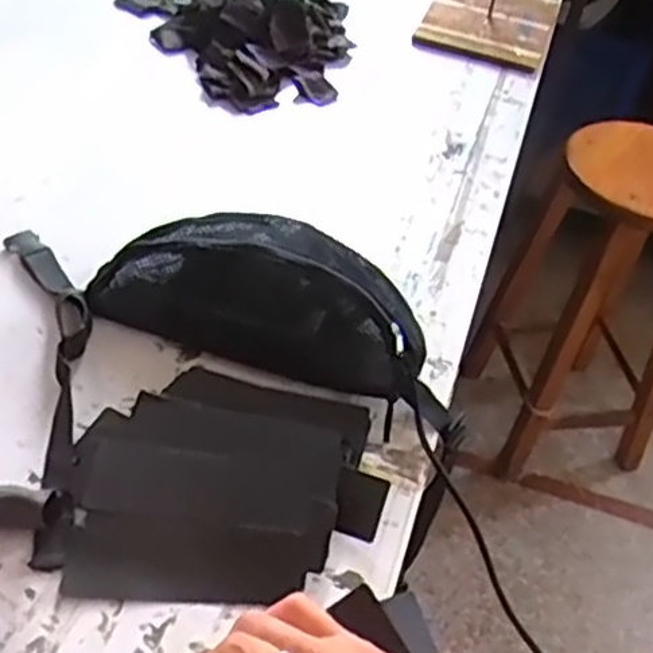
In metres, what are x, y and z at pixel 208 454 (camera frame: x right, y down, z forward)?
(-0.085, 0.092, 0.614)

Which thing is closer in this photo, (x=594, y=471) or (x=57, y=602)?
(x=57, y=602)

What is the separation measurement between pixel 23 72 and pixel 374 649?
2.907 feet

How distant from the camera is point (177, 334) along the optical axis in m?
0.734

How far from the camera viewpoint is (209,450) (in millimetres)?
617

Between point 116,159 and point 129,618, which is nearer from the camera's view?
point 129,618

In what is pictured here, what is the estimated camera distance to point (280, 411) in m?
0.650

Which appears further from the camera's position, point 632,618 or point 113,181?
point 632,618

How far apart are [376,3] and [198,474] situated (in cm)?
86.7

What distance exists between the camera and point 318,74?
104.7 centimetres

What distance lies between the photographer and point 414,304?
776mm

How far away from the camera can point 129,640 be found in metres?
0.532

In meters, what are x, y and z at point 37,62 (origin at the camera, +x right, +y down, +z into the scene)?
(-0.358, -0.326, 1.037)

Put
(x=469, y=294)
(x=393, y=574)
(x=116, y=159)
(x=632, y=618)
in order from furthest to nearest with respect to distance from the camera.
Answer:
(x=632, y=618), (x=116, y=159), (x=469, y=294), (x=393, y=574)

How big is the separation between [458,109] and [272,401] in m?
0.551

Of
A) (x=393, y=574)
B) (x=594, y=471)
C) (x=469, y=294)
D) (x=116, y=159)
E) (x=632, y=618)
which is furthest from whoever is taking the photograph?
(x=594, y=471)

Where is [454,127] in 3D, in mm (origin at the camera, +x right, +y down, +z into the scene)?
(156, -243, 1005)

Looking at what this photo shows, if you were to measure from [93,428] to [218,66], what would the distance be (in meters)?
0.548

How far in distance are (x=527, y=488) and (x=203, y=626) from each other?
1.178 metres

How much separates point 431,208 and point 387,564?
1.325 feet

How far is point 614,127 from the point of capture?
1340mm

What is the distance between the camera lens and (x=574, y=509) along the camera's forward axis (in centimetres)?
158.1

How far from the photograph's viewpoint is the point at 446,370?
724mm
